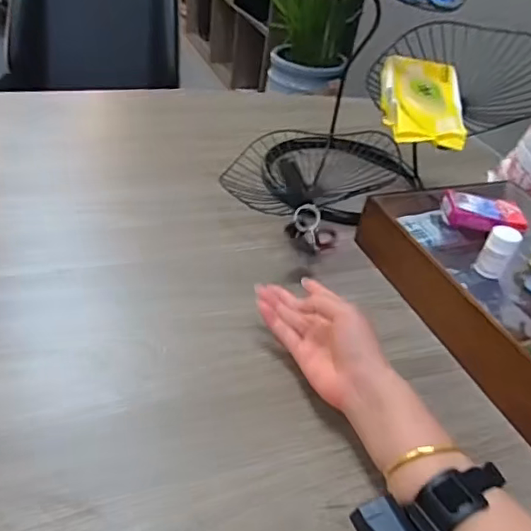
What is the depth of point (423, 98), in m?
0.71
